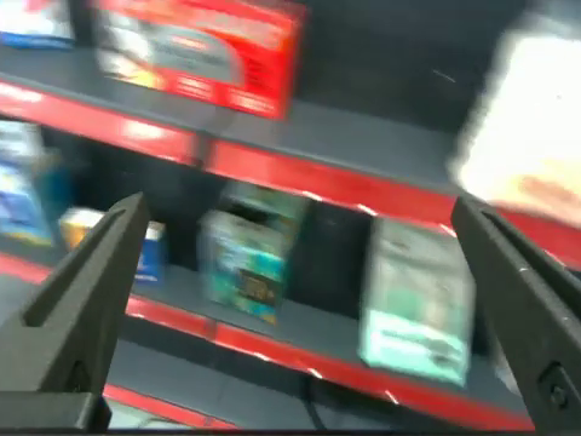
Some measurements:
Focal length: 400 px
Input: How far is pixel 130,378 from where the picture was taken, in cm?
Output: 90.7 cm
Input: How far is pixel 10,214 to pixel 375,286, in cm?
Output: 66.7 cm
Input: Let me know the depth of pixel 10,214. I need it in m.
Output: 0.694 m
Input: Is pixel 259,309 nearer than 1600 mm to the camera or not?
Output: yes
